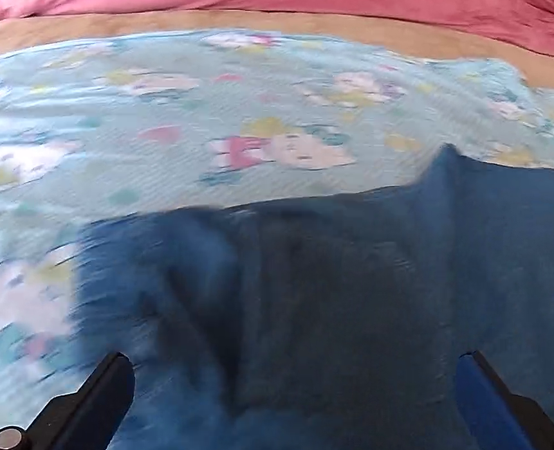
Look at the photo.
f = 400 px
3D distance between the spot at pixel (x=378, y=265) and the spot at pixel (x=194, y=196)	13.9 centimeters
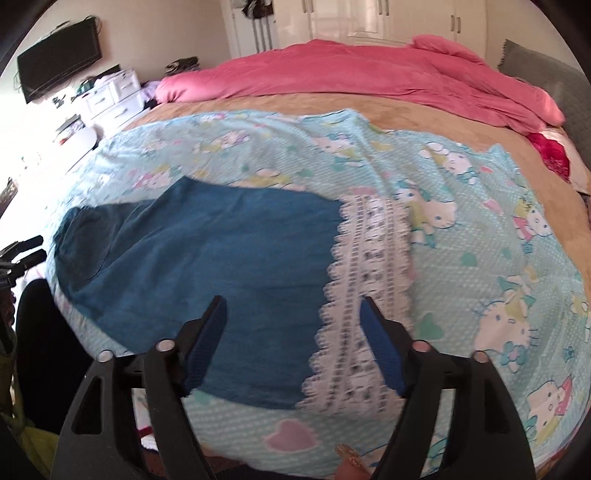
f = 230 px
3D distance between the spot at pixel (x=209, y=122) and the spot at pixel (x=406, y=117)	50.6 centimeters
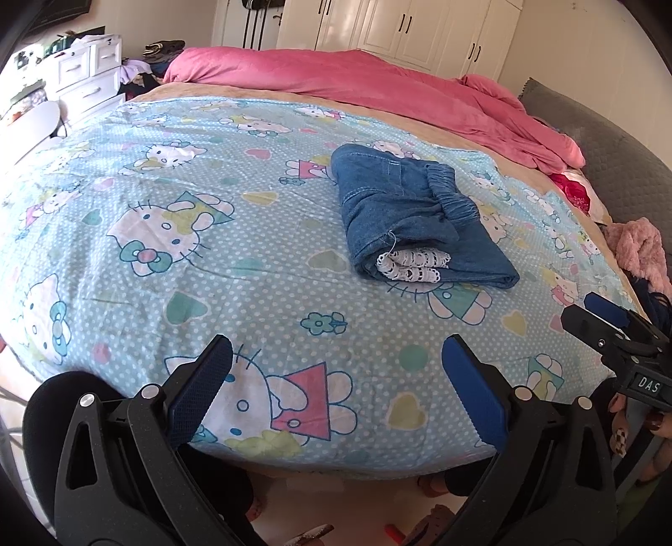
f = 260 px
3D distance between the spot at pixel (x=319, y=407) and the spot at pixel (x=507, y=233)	35.0 centimeters
